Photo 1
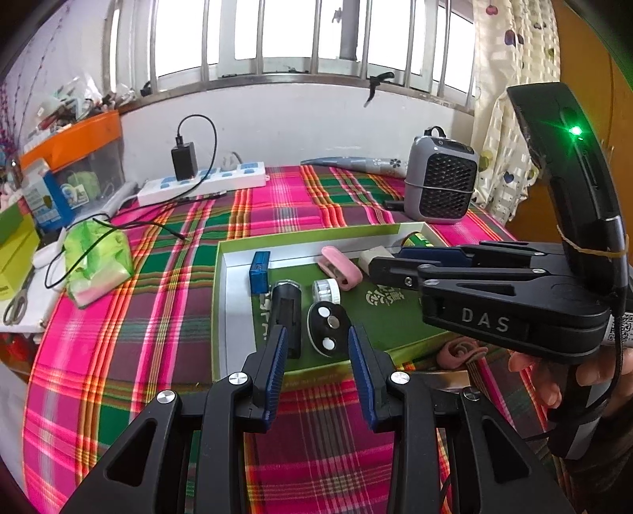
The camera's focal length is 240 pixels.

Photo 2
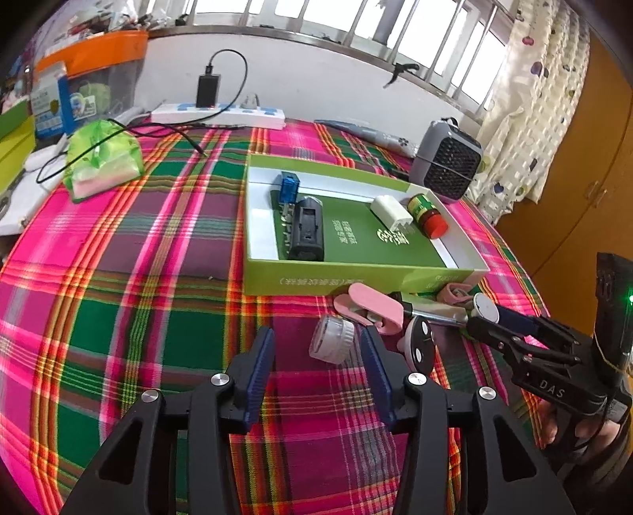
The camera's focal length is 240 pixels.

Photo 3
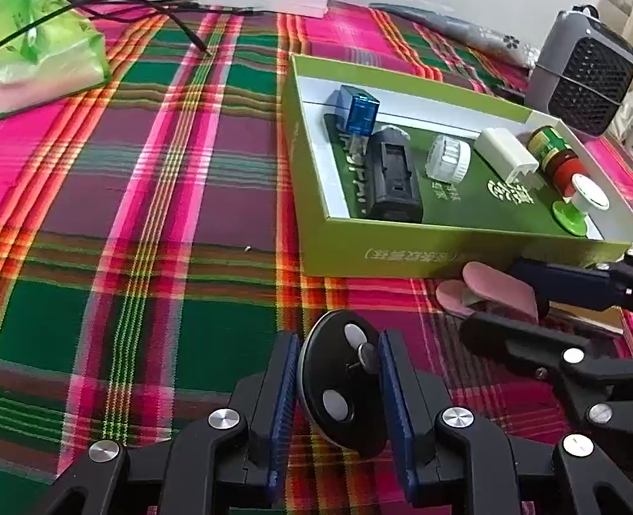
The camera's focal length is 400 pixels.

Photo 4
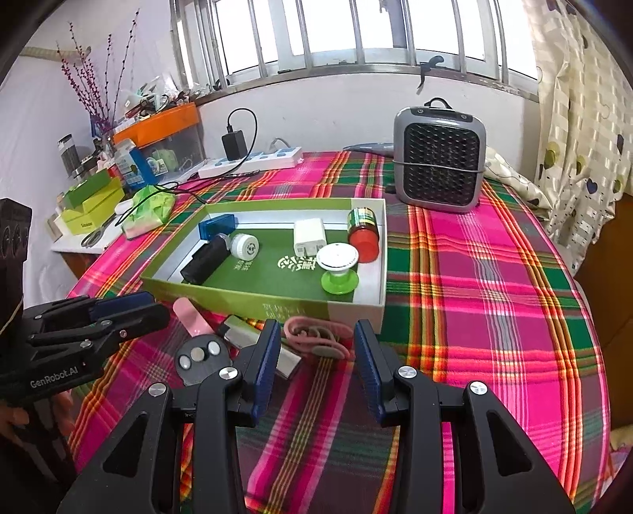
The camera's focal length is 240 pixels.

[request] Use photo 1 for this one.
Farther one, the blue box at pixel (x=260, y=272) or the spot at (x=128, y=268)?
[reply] spot at (x=128, y=268)
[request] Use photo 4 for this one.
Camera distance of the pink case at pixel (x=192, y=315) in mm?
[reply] 181
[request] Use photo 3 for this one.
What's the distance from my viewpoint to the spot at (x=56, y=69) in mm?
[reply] 186
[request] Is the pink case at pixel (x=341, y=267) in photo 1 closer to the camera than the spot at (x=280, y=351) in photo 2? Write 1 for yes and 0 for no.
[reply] 0
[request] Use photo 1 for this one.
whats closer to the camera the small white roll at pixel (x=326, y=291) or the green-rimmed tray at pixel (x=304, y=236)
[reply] small white roll
